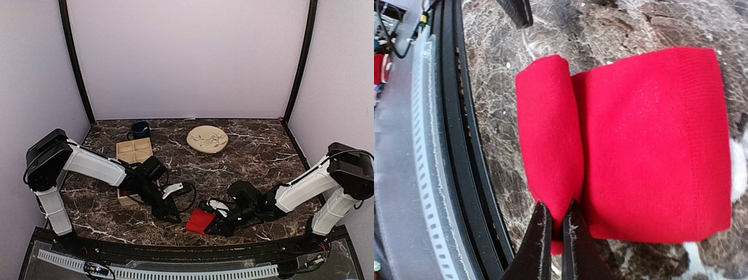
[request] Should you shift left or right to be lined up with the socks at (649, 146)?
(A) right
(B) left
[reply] A
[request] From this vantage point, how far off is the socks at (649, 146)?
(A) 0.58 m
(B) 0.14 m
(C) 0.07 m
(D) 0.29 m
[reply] C
